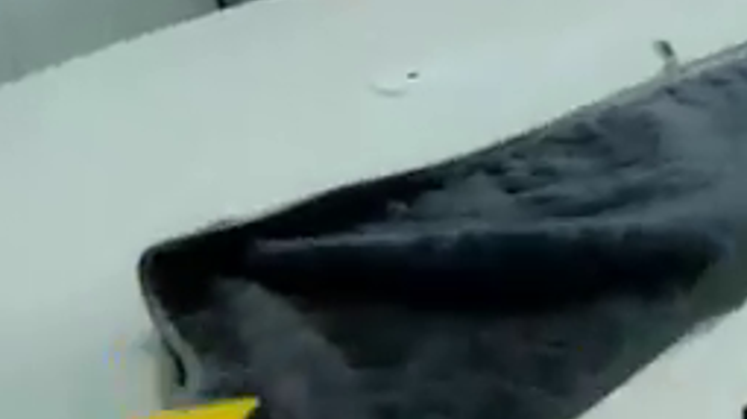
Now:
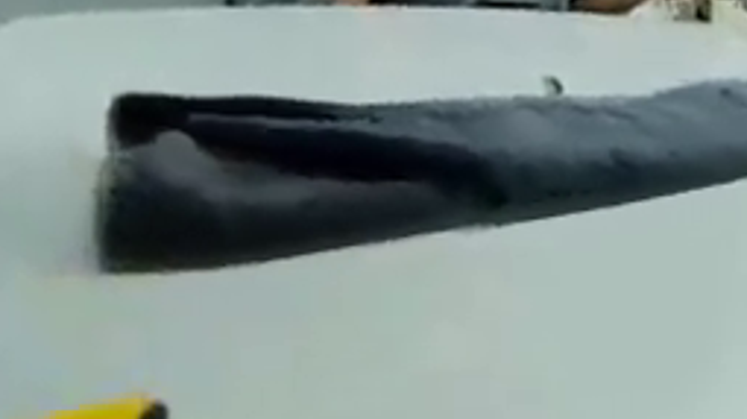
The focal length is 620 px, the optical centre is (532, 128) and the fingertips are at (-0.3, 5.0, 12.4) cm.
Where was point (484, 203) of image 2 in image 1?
[694, 284]
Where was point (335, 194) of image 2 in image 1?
[507, 340]
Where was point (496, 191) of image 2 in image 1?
[705, 264]
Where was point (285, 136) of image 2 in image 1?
[401, 256]
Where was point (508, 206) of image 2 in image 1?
[729, 274]
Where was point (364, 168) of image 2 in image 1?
[543, 294]
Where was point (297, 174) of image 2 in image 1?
[436, 312]
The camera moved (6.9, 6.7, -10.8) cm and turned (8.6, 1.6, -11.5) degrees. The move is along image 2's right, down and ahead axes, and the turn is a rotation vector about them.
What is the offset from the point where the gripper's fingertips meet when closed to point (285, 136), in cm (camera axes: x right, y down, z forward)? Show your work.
Same point in image 1: (401, 256)
Lens distortion: small
With the camera's turn undone = (401, 256) rotated by (-8.6, -1.6, 11.5) degrees = (344, 325)
Disparity in y = 325 - 136 = 189 px
Pixels from centre = 325 - 128 = 197 px
Depth = (focal length * move down - pixels from centre * move ahead) / disparity = (620 * 6.7 - 197 * (-10.8)) / 189 = (4154 - (-2127.6)) / 189 = 6281.6 / 189 = 33.2 cm
Right of the camera ≈ -14.0 cm
Down from the camera ≈ 0.4 cm
From the fingertips = (right, down, depth) - fingertips = (-14.0, 0.4, 33.2) - (-0.3, 5.0, 12.4) = (-13.7, -4.6, 20.8) cm
If I closed now, would that point be between the fingertips? no
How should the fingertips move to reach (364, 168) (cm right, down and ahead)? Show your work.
Same point in image 1: (543, 294)
Lens distortion: small
With the camera's turn undone = (543, 294) rotated by (-8.6, -1.6, 11.5) degrees = (481, 395)
Disparity in y = 395 - 168 = 227 px
Pixels from centre = 395 - 128 = 267 px
Depth = (focal length * move down - pixels from centre * move ahead) / disparity = (620 * 6.7 - 267 * (-10.8)) / 227 = (4154 - (-2883.6)) / 227 = 7037.6 / 227 = 31.0 cm
Right of the camera ≈ -8.6 cm
Down from the camera ≈ 2.0 cm
From the fingertips = (right, down, depth) - fingertips = (-8.6, 2.0, 31.0) - (-0.3, 5.0, 12.4) = (-8.3, -3.0, 18.6) cm
If I closed now, would that point be between the fingertips? no
